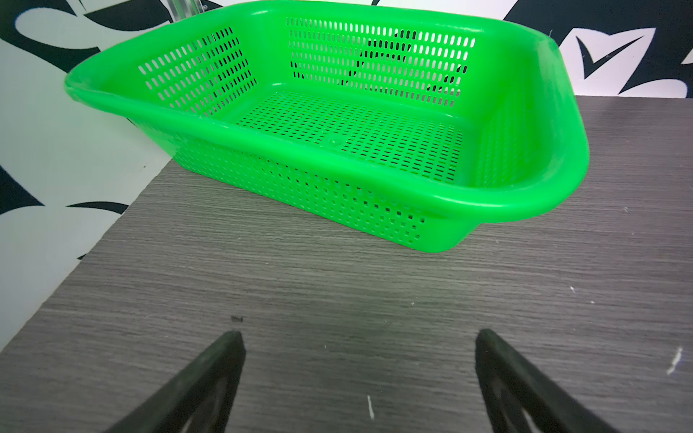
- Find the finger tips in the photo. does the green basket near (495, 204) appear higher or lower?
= higher
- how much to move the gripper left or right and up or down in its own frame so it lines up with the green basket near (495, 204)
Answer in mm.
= 58 right / 44 up
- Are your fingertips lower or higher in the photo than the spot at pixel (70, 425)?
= higher
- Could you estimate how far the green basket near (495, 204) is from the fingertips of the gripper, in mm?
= 78
